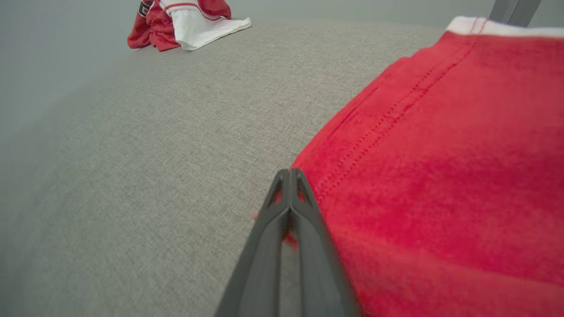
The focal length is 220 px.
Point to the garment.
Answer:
(440, 175)

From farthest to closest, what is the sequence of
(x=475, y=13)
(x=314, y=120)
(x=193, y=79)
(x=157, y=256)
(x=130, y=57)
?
(x=475, y=13)
(x=130, y=57)
(x=193, y=79)
(x=314, y=120)
(x=157, y=256)

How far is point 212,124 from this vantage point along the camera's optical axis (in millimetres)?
185

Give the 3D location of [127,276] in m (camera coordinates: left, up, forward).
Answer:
(0.091, -0.069, 0.124)

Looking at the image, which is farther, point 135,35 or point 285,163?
point 135,35

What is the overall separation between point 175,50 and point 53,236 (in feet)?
0.94

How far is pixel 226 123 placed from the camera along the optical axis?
0.18 meters

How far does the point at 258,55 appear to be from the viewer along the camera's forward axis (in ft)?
0.83

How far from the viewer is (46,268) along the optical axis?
0.478 feet

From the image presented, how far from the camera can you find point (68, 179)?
7.62 inches

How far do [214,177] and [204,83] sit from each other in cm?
13.3

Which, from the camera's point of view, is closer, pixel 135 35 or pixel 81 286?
pixel 81 286

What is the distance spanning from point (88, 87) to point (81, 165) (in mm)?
206

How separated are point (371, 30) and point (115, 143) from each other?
0.997ft

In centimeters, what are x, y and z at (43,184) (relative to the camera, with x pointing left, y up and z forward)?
(23.5, -2.6, 20.2)

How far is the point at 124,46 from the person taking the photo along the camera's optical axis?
28.94 inches

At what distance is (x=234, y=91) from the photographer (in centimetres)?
21.0

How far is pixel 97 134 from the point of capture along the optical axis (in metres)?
0.22
